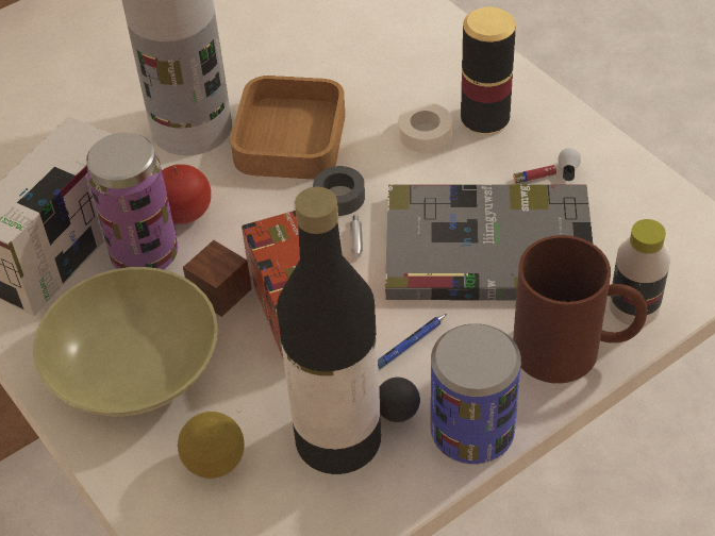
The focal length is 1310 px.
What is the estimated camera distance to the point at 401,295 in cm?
124.8

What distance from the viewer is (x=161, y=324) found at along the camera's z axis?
123.8 centimetres

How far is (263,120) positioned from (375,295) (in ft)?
0.897

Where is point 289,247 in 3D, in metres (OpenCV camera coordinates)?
(-0.062, -0.019, 1.207)

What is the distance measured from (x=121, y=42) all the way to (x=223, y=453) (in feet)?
2.023

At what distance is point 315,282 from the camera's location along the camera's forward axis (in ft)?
3.173

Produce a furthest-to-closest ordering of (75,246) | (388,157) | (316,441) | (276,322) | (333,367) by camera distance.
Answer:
(388,157)
(75,246)
(276,322)
(316,441)
(333,367)

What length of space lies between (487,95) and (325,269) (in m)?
0.459

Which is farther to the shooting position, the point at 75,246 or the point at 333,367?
the point at 75,246

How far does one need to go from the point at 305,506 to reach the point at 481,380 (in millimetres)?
191

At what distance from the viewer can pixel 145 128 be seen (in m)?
1.425

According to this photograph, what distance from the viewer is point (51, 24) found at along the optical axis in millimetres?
1547

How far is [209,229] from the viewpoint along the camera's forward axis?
1.324 m

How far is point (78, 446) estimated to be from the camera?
116.1 centimetres

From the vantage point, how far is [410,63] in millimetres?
1478

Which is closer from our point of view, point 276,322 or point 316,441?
point 316,441

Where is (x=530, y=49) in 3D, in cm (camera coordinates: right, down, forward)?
(35.6, -45.0, 268.8)
